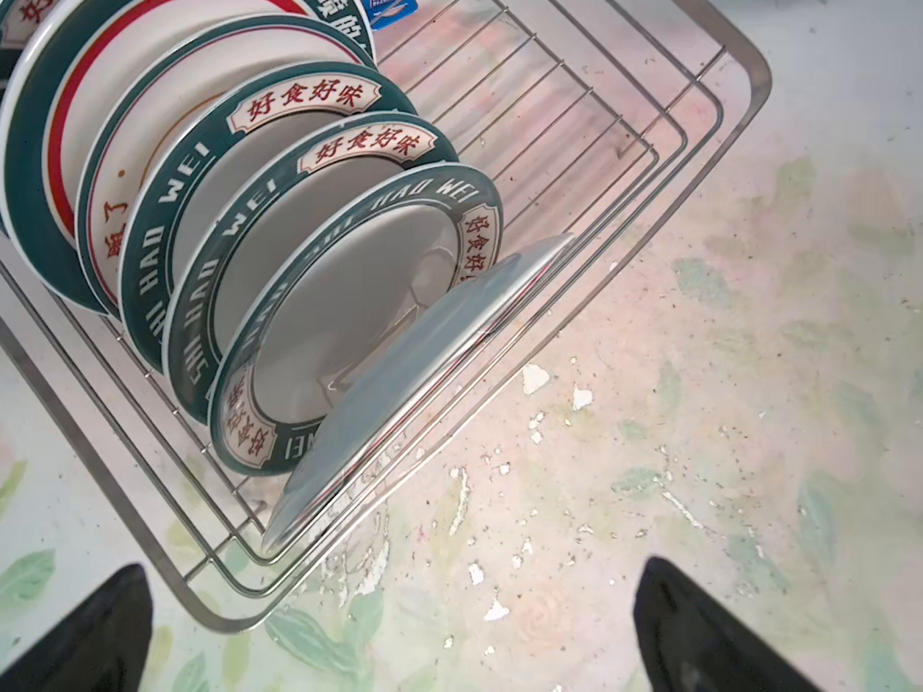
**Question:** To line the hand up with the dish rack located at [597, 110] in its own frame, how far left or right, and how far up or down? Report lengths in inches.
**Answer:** Right 6.8 in, up 1.3 in

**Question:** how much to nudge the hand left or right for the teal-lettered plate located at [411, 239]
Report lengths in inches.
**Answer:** Right 0.5 in

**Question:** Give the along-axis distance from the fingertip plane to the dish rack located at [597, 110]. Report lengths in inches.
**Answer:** 14.0 in

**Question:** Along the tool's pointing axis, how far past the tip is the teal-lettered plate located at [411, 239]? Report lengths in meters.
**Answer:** 0.164 m

